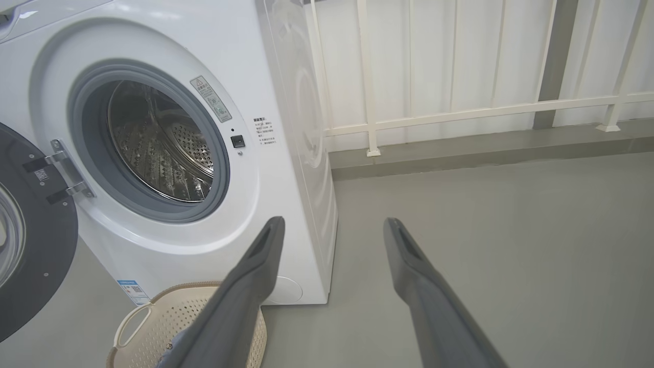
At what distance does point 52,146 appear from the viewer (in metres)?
0.512

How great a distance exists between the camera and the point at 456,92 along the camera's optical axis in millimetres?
1158

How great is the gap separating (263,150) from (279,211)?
0.127m

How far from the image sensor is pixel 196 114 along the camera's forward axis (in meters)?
0.444

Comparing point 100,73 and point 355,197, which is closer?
point 100,73

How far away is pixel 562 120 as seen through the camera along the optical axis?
3.999 feet

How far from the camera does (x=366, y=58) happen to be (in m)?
1.067

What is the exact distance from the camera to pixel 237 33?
0.361 m

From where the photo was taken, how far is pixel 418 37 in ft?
3.585

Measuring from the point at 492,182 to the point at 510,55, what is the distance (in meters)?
0.576

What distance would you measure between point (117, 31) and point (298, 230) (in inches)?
17.90

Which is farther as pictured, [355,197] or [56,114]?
[355,197]

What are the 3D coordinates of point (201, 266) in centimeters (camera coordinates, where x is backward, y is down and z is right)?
(-61.9, 15.5, -30.4)

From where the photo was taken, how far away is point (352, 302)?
66.2cm

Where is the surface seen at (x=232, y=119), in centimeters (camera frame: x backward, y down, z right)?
(-44.5, -14.8, -16.3)

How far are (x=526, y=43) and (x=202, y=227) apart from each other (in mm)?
1451

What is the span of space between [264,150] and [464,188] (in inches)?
35.77

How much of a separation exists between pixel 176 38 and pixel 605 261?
3.479 ft

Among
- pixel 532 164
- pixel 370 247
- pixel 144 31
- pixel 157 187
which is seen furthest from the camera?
pixel 532 164

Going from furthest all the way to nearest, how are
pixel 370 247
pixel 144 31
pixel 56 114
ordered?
pixel 370 247
pixel 56 114
pixel 144 31

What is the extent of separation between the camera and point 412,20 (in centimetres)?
105.9

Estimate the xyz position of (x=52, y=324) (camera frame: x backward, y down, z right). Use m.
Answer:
(-0.777, 0.398, -0.888)

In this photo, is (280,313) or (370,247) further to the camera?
(370,247)
